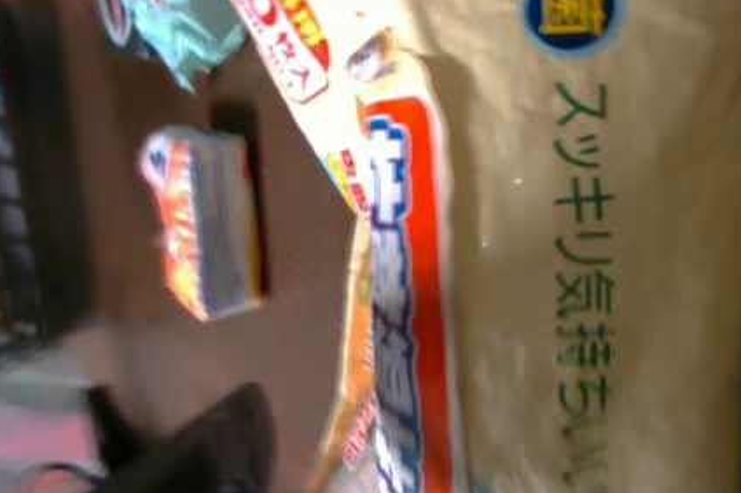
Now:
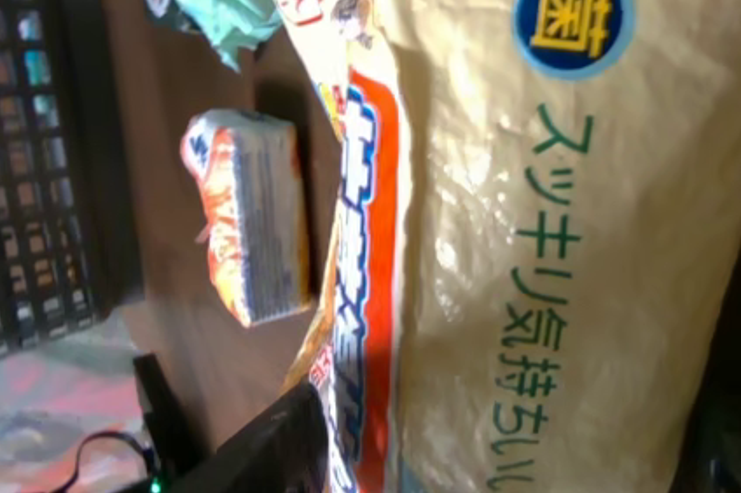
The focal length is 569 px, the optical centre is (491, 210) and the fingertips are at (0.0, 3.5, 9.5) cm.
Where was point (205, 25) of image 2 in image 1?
[164, 52]
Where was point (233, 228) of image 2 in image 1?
[190, 230]
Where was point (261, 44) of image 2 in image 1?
[215, 68]
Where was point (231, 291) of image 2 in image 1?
[188, 289]
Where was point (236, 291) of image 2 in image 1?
[193, 289]
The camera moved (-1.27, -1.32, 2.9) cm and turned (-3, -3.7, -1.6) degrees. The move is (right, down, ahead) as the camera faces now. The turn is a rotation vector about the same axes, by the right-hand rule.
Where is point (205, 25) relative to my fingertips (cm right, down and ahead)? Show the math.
Same point in image 1: (164, 52)
Lens distortion: small
With the camera's turn undone = (164, 52) rotated by (3, 3.7, 1.6) degrees = (211, 17)
Parallax in y = 17 − 25 = -8 px, too small to triangulate
Depth by eye ≈ 17.8 cm
Right of the camera = (x − centre x) × depth ÷ focal length = (205 − 491) × 17.8 ÷ 569 = -8.9 cm
Down from the camera = (y − centre y) × depth ÷ focal length = (25 − 210) × 17.8 ÷ 569 = -5.8 cm
From the fingertips = (right, down, depth) − fingertips = (-8.9, -5.8, 17.8) − (0.0, 3.5, 9.5) = (-8.9, -9.3, 8.3) cm
Between the fingers? no
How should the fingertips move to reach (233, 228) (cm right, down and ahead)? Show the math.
Same point in image 1: (190, 230)
Lens distortion: small
With the camera's turn undone = (190, 230) rotated by (3, 3.7, 1.6) degrees = (236, 192)
Parallax in y = 192 − 228 = -36 px
Pixels from centre = 192 − 210 = -18 px
Depth = (focal length × move down − pixels from centre × move ahead) ÷ parallax = (569 × (-1.32) − (-18) × 2.9) ÷ (-36) = (-751.08 − (-52.2)) ÷ (-36) = -698.88 ÷ (-36) = 19.4 cm
Right of the camera = (x − centre x) × depth ÷ focal length = (233 − 491) × 19.4 ÷ 569 = -8.8 cm
Down from the camera = (y − centre y) × depth ÷ focal length = (228 − 210) × 19.4 ÷ 569 = 0.6 cm
From the fingertips = (right, down, depth) − fingertips = (-8.8, 0.6, 19.4) − (0.0, 3.5, 9.5) = (-8.8, -2.9, 9.9) cm
Between the fingers? no
